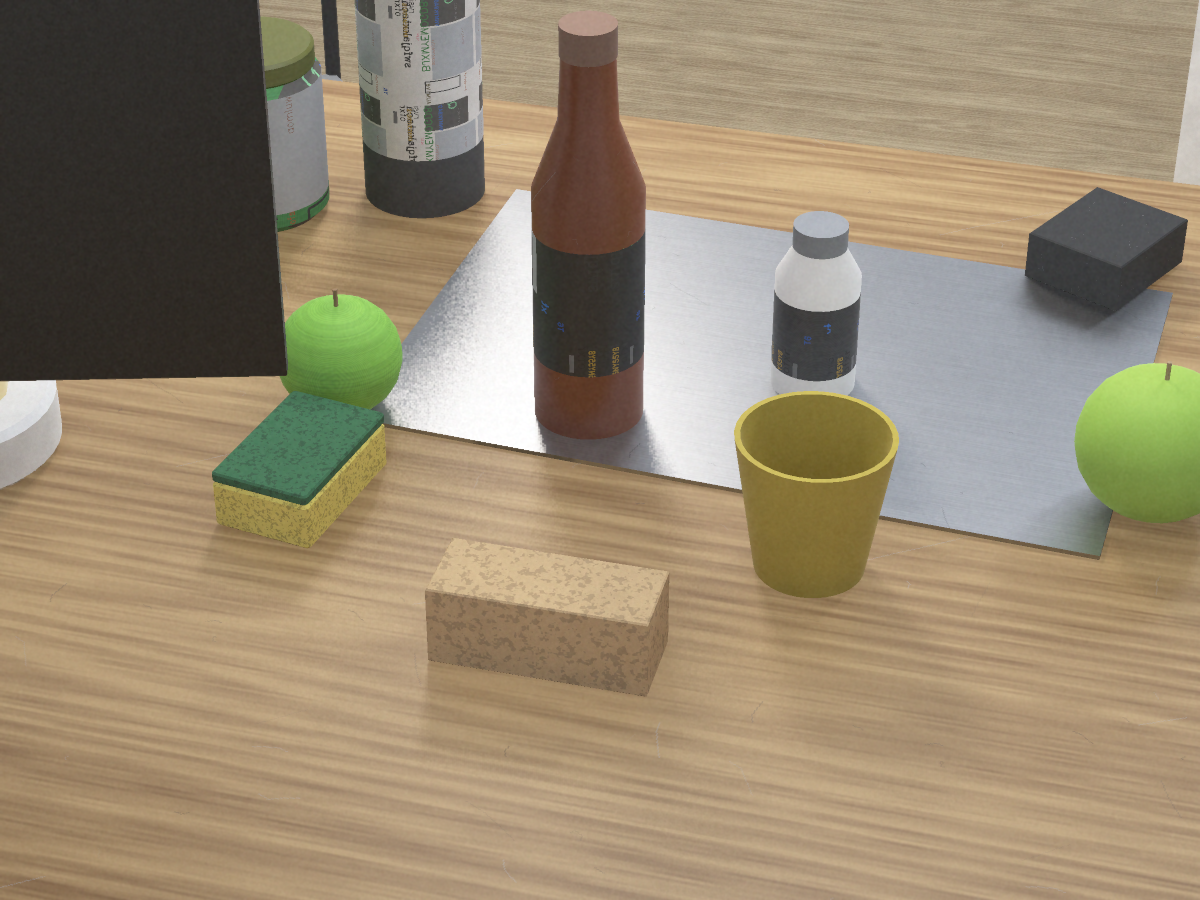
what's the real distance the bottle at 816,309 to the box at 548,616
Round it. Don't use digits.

twenty-eight centimetres

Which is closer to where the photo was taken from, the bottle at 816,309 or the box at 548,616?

the box

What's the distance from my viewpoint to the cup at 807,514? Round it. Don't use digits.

one hundred twenty-three centimetres

